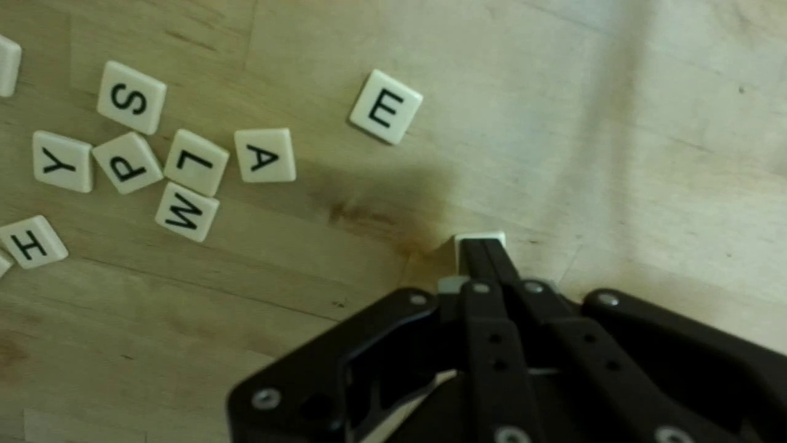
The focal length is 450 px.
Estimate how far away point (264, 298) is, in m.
0.19
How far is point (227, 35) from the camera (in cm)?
14.5
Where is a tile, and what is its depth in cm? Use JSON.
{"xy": [124, 155], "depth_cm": 15.8}
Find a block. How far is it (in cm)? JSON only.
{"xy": [132, 94], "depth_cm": 14.9}
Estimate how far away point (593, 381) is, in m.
0.08
